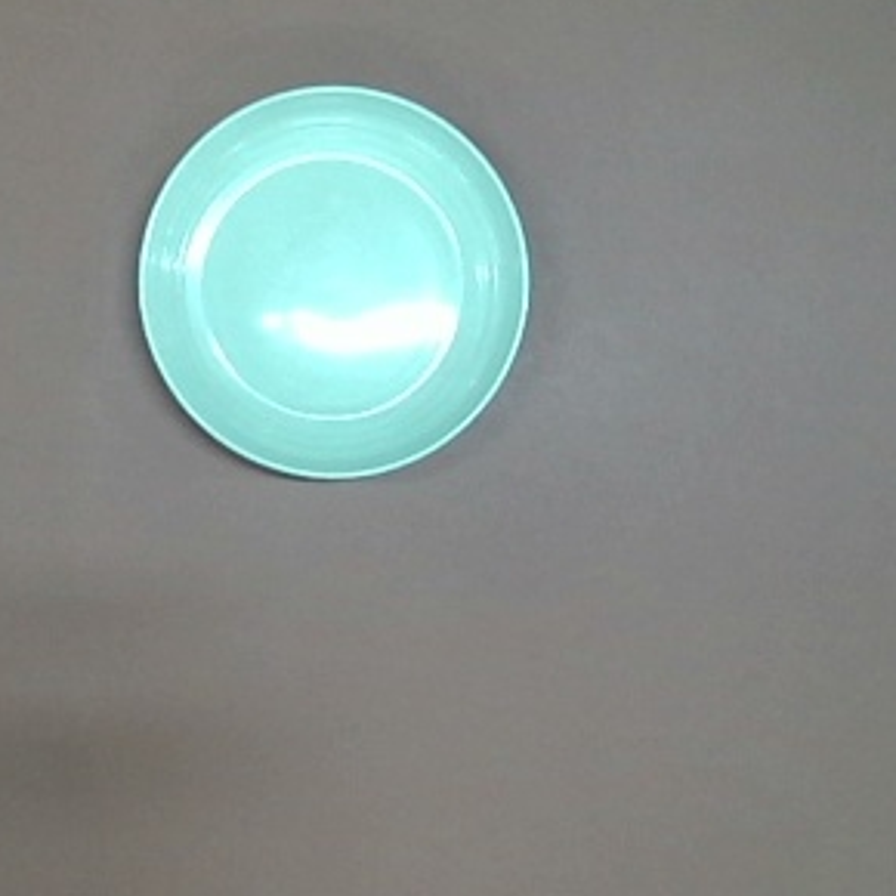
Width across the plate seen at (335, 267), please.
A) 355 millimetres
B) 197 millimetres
B) 197 millimetres
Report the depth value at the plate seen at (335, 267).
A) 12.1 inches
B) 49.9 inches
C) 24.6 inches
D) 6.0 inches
C) 24.6 inches
